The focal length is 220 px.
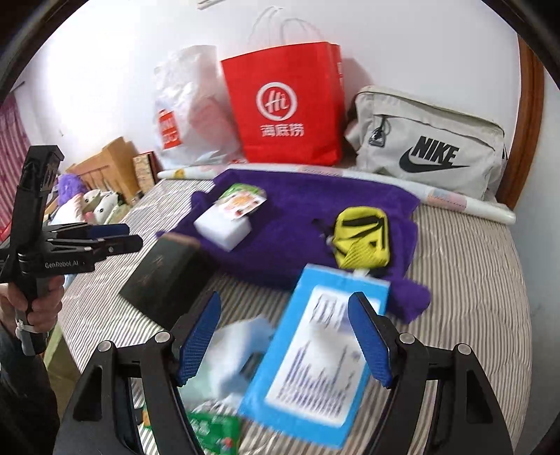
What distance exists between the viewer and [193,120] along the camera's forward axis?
1.310ft

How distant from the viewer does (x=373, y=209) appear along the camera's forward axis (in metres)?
0.283

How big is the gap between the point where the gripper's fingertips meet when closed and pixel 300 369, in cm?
6.9

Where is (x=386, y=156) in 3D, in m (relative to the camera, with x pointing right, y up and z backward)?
(0.187, 0.150, -0.343)

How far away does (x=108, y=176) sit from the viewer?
2.915 feet

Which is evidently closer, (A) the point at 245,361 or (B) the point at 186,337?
(B) the point at 186,337

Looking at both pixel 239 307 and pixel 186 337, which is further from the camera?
pixel 239 307

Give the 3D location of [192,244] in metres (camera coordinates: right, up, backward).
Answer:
(-0.118, -0.009, -0.260)

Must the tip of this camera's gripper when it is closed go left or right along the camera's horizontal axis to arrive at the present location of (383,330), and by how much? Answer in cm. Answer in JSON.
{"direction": "right", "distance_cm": 4.0}

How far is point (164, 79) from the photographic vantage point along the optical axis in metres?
0.346

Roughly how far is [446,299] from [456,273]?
0.051 metres

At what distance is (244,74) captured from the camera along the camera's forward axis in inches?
13.33

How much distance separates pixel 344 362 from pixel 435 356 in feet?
0.318

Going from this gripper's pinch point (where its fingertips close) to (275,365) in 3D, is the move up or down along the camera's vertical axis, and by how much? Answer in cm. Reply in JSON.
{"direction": "down", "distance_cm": 6.6}

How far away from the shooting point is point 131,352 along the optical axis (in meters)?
0.063

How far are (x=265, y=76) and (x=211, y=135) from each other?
192 mm

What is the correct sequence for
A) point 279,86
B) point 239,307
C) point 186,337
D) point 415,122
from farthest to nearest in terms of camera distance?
point 279,86 → point 415,122 → point 239,307 → point 186,337

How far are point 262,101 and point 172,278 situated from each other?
36.8cm

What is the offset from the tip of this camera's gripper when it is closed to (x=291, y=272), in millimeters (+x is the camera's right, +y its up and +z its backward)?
(7, -2, -111)

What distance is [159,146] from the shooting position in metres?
0.483

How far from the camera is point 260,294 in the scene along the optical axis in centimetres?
26.8

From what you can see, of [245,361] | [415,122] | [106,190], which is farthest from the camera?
[106,190]

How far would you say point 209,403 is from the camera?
0.174 meters

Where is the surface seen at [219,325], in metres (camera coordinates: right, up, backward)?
(-0.080, -0.108, -0.243)

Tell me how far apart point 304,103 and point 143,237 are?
0.423 m

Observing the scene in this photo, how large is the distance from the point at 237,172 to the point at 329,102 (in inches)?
9.05

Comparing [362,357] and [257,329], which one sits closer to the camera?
[362,357]
